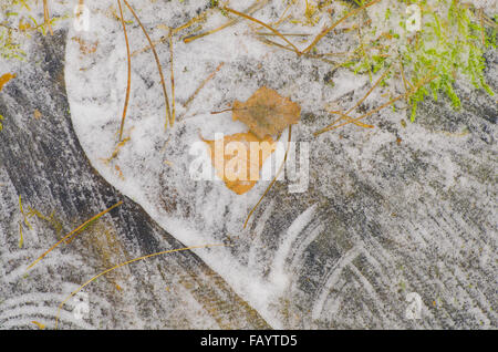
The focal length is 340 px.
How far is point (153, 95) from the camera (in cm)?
15.3
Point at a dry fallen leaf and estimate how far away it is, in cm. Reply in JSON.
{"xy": [240, 159], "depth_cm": 15.2}
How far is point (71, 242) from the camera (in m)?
0.154
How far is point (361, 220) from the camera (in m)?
0.154
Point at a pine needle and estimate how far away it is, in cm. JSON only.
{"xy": [120, 266], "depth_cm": 15.5}
